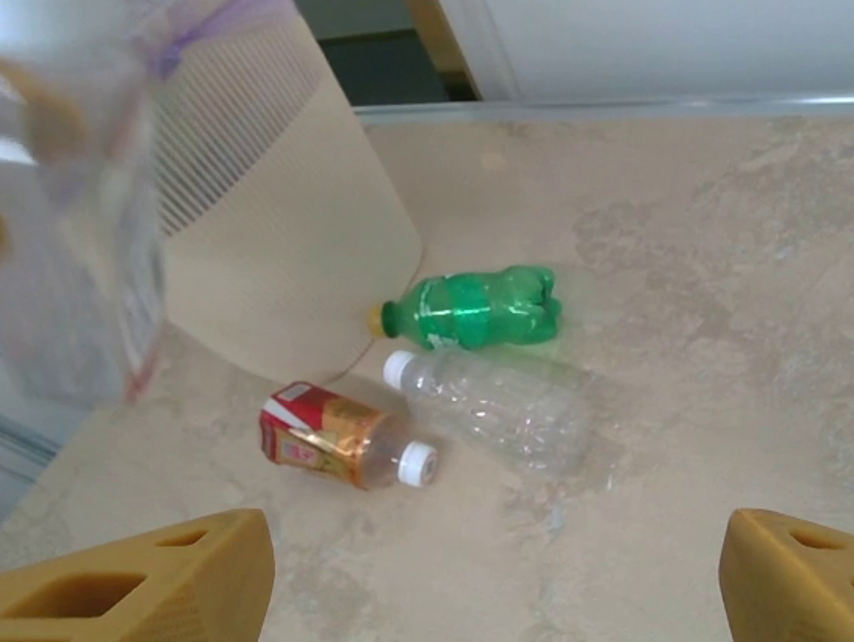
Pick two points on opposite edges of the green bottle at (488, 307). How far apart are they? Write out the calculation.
True span ≈ 15.7 cm
Edge pixels: (370, 317), (559, 302)
Span in the image = √((559 - 370)² + (317 - 302)²) = 190 px
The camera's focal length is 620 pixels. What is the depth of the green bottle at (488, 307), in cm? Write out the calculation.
Distance from the camera = focal length · true span / span in the image = 620 · 15.7 / 190 = 51.2 cm
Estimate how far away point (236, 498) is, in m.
0.511
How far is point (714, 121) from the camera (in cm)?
57.0
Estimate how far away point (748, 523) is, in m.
0.085
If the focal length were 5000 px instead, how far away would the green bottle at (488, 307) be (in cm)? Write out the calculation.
Distance from the camera = focal length · true span / span in the image = 5000 · 15.7 / 190 = 413.2 cm
